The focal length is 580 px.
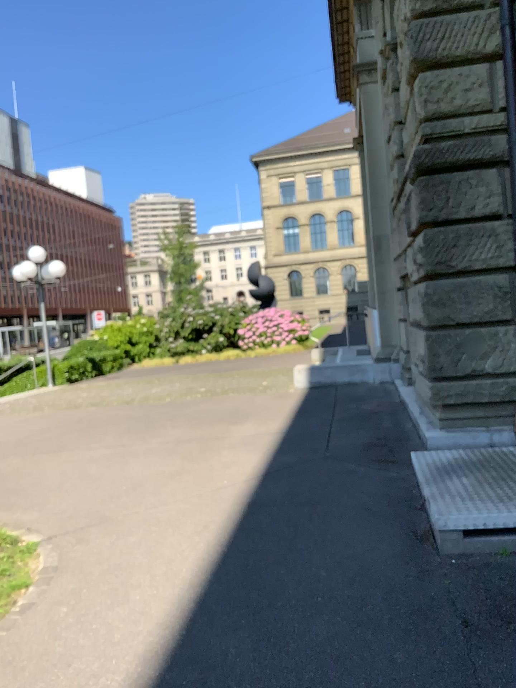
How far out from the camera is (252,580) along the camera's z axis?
11.0 ft

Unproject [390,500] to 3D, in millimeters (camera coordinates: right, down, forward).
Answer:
(991, 1218, 4320)

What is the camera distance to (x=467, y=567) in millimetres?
3250

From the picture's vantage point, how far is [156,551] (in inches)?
152

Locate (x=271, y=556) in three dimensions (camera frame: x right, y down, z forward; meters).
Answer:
(0.09, 1.37, 3.62)

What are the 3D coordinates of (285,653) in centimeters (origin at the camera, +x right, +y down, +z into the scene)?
(13, 144, 264)

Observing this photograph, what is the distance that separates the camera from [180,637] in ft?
9.37

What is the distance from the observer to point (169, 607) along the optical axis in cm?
313

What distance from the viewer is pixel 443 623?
273 centimetres

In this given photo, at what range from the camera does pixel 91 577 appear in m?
3.56

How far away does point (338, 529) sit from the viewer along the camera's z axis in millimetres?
3906

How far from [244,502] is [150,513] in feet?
2.42

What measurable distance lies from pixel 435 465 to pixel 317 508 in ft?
3.05

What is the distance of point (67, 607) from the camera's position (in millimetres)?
3232
